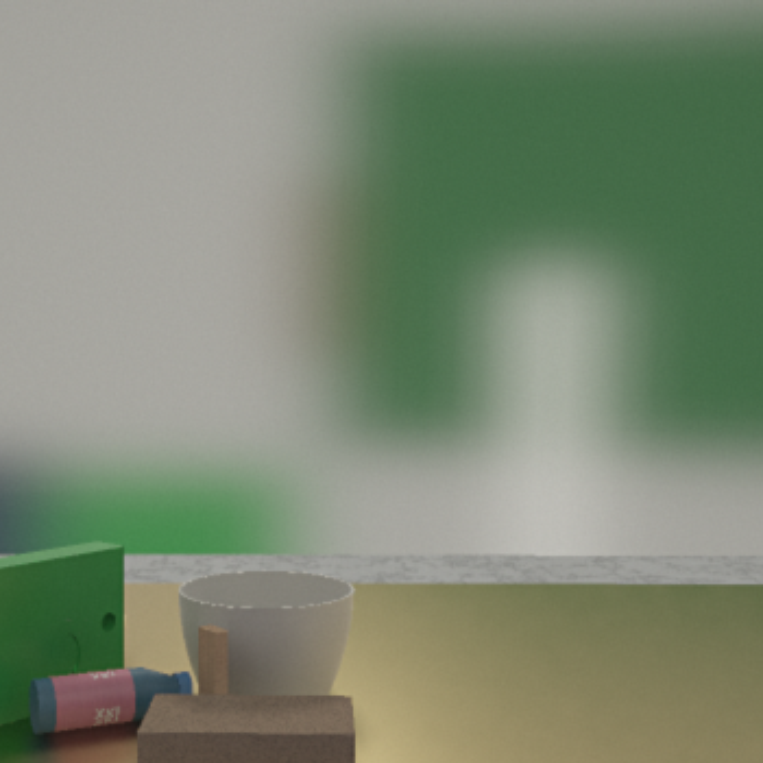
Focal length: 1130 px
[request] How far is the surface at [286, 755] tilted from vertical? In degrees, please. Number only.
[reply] 0
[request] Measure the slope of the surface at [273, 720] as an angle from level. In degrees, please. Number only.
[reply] 0
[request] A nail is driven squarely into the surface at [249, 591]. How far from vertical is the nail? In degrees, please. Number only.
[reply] 85
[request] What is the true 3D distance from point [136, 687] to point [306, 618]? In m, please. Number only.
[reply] 0.167
